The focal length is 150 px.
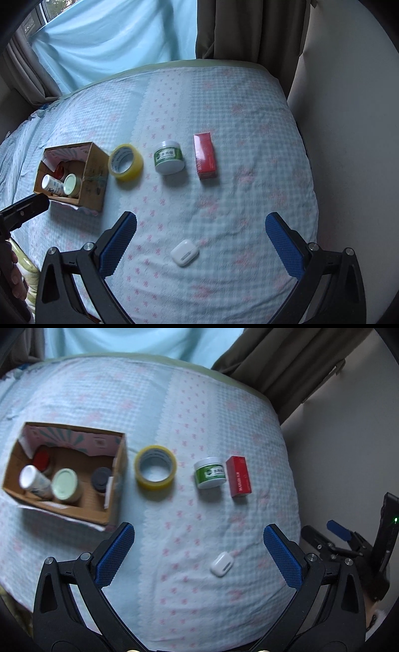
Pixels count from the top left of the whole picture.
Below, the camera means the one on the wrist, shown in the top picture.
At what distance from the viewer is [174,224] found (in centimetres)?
33.2

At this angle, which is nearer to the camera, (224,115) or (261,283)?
(261,283)

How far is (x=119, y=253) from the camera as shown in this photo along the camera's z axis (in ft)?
0.255

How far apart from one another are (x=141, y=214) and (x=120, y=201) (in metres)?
0.073

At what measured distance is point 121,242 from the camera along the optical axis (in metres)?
0.082

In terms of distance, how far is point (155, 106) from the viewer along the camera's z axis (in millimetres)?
471

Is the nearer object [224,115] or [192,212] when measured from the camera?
[192,212]

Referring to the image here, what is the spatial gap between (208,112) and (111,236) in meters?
0.426

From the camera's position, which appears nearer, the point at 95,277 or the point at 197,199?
the point at 95,277

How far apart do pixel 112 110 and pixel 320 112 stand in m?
0.814

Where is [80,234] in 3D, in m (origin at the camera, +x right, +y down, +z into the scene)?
(-0.361, 0.193, 0.328)

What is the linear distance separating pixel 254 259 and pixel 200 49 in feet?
2.796

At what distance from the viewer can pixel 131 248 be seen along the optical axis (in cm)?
31.2

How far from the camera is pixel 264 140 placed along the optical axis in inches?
15.20

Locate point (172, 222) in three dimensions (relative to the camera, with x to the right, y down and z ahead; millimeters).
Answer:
(-62, 119, 333)

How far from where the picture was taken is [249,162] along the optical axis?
0.365 m

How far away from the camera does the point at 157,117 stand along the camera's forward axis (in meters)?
0.450
